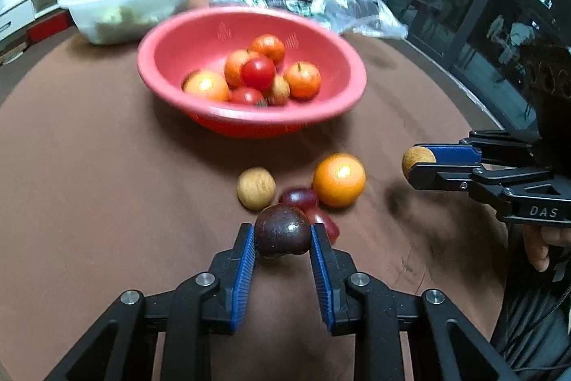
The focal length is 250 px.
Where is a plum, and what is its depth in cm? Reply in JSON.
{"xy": [282, 231], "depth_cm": 11.3}
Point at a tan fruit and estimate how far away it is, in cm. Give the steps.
Pixel: (256, 188)
Endpoints: (256, 167), (256, 211)
Span in the image = 211 - 167 = 44 px
Physical span ≈ 2.9 cm
Distance from the camera = focal length · physical span / span in the image = 250 · 2.9 / 44 = 16.5 cm
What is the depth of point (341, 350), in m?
0.120
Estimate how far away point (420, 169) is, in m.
0.148
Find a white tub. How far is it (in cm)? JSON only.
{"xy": [127, 5], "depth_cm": 20.7}
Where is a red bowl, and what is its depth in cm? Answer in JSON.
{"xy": [192, 41], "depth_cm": 22.5}
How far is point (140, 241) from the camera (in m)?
0.136
